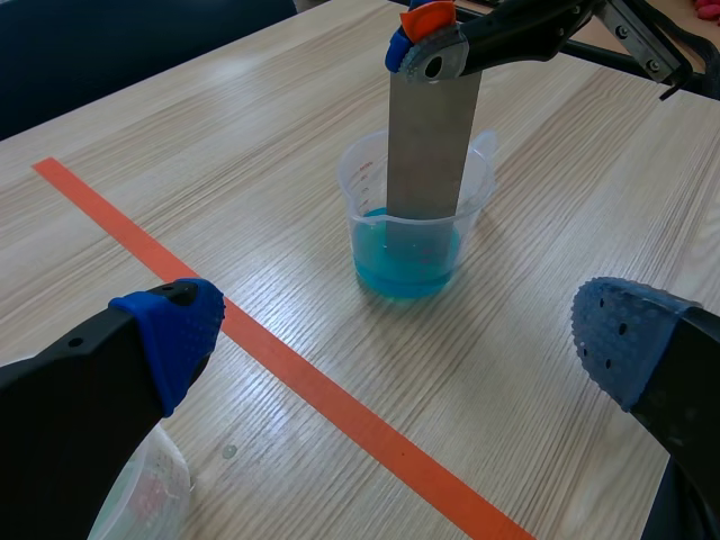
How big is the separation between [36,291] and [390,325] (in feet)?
0.834

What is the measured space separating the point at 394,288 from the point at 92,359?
0.239 m

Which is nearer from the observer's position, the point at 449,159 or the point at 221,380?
the point at 449,159

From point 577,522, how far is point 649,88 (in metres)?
0.498

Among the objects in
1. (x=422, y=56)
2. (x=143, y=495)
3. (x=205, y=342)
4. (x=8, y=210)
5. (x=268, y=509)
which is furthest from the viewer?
(x=8, y=210)

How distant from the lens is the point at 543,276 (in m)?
0.326

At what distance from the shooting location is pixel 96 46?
1.625 feet

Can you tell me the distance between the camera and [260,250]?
0.340 meters

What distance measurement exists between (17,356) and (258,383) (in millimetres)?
159

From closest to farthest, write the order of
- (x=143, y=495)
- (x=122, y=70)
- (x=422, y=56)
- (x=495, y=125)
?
1. (x=143, y=495)
2. (x=422, y=56)
3. (x=495, y=125)
4. (x=122, y=70)

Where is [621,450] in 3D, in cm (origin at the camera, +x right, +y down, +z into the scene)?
(14.4, 9.6, 24.5)

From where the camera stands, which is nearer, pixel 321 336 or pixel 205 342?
pixel 205 342

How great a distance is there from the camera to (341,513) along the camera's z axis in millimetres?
224

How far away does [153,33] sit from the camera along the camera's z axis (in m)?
0.529

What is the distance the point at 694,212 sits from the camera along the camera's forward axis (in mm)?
372

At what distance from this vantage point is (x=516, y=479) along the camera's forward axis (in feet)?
0.772

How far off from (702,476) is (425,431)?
18.3 cm

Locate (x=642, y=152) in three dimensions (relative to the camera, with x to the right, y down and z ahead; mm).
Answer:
(272, -123, 426)

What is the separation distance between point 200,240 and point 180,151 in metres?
0.129

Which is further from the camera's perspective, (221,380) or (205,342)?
(221,380)

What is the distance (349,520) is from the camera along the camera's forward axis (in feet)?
0.730

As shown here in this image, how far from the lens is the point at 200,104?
0.477 metres

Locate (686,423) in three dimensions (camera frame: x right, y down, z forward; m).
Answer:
(0.058, 0.026, 0.079)
